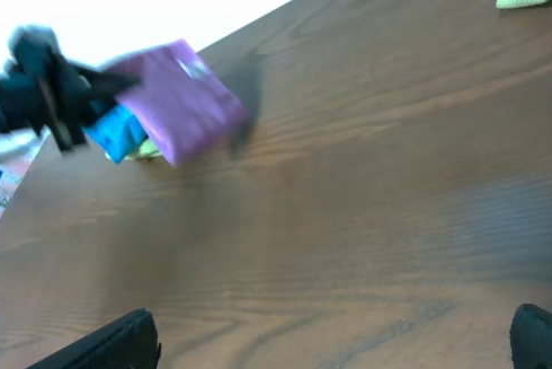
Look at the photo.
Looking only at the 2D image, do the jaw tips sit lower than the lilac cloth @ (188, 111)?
Yes.
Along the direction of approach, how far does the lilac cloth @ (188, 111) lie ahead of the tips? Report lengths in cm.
The lilac cloth @ (188, 111): 35.6cm.
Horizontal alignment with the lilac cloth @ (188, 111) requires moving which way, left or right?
Left, judging by the image.
